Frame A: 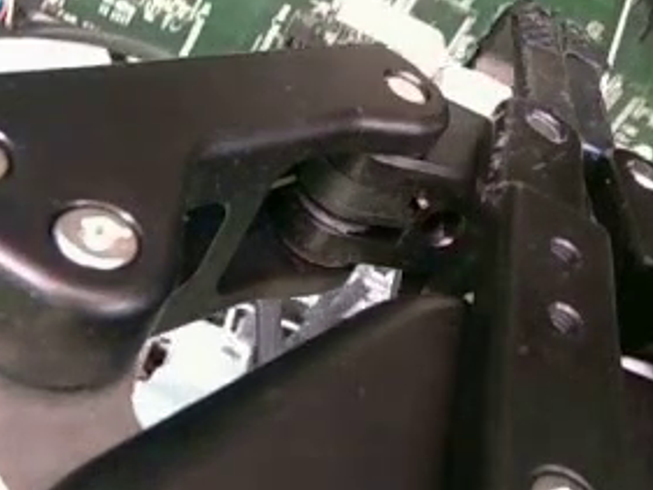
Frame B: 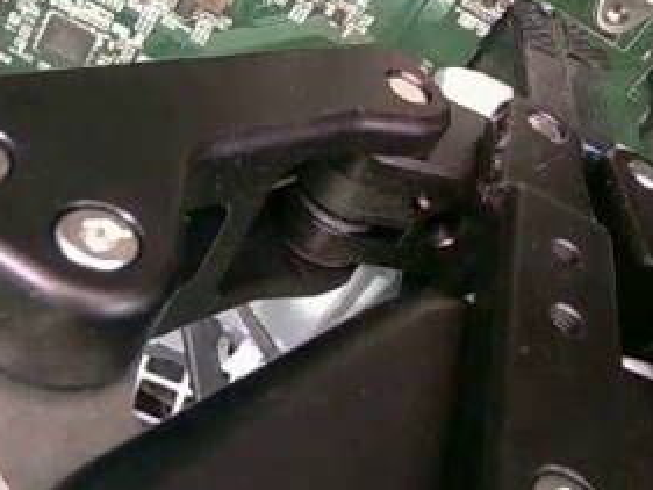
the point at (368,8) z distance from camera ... 0.200 m.
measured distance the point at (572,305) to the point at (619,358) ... 0.007 m.
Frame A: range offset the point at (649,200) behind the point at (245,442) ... 0.052 m.
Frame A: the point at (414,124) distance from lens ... 0.106 m.
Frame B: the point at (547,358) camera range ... 0.076 m.
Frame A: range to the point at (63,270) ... 0.069 m.
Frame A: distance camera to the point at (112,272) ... 0.071 m.
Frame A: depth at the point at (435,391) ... 0.077 m.
